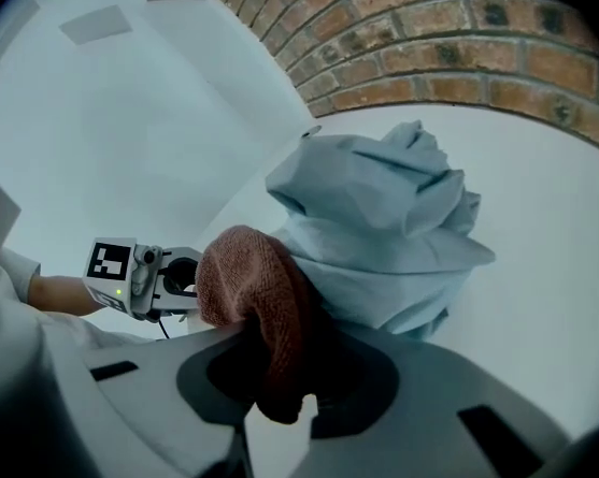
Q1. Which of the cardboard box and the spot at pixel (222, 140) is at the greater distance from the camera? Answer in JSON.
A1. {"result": null}

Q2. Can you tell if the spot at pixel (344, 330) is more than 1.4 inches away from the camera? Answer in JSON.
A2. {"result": true}

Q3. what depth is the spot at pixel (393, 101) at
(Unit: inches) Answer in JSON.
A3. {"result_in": 10.6}

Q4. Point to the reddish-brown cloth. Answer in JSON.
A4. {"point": [257, 293]}

